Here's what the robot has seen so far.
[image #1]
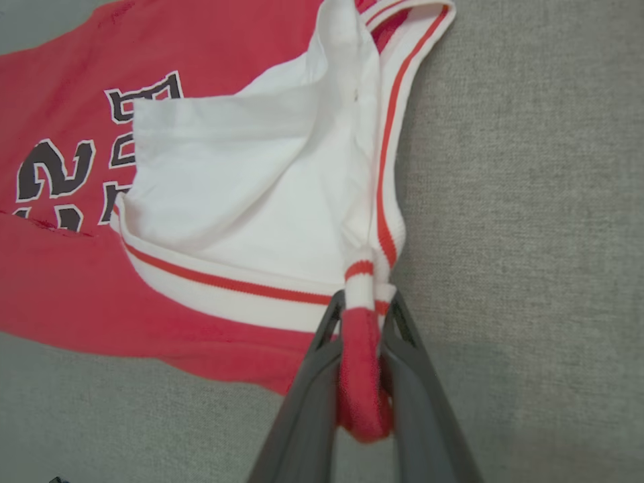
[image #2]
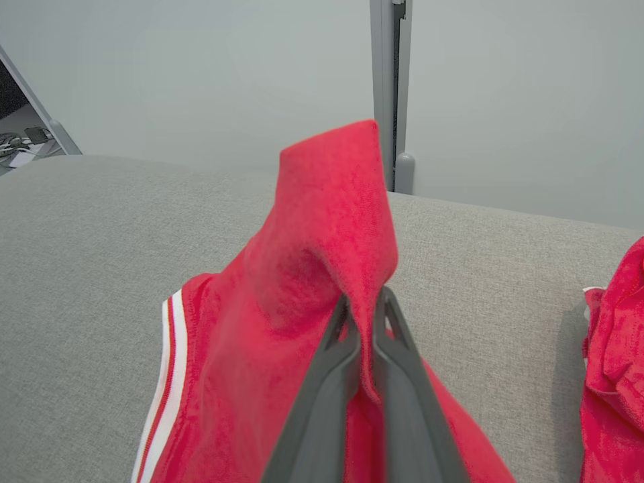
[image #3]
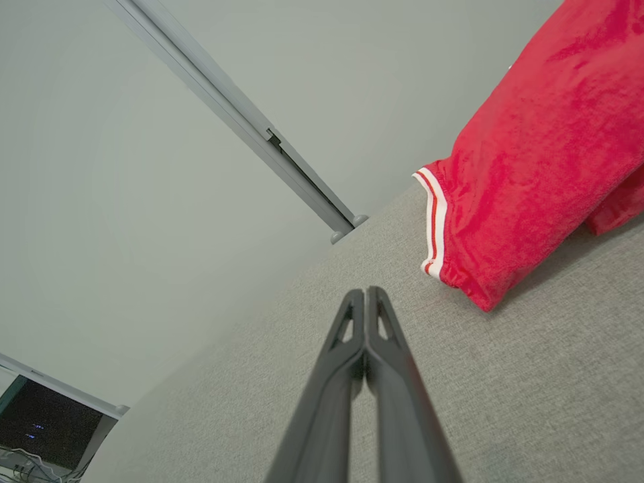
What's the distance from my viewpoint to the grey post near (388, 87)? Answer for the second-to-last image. It's about 598 millimetres away.
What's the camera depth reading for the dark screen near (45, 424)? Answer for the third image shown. The depth is 1688 millimetres.
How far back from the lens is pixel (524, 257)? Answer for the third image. It's roughly 167 millimetres from the lens.
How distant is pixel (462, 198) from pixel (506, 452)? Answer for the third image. My estimate is 150 millimetres.
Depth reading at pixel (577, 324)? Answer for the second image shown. 234 millimetres, roughly.
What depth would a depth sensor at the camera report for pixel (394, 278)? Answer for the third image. It's about 277 millimetres away.
